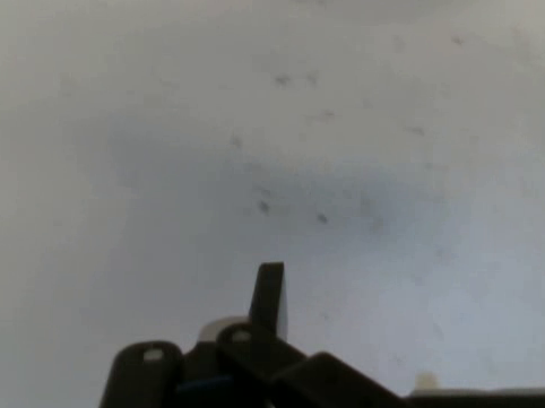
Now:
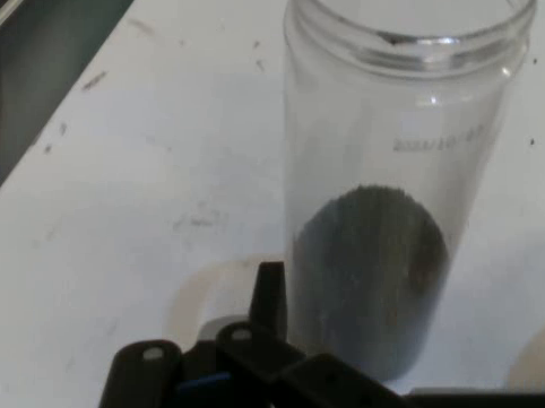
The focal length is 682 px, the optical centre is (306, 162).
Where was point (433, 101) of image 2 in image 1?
out of view
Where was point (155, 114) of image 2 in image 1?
out of view
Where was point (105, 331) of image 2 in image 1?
out of view
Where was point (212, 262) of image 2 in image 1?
out of view
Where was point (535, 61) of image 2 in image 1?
out of view
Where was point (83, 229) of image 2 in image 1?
out of view
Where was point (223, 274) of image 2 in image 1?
out of view
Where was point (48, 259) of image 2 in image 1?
out of view
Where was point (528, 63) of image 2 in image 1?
out of view
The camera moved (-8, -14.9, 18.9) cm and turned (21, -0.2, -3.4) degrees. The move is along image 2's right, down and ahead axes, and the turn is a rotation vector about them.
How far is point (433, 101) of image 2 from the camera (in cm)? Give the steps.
Same point in image 1: out of view, so can't triangulate
Depth ≈ 16.6 cm
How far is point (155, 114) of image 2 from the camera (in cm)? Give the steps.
Same point in image 1: out of view, so can't triangulate
Depth ≈ 38.9 cm
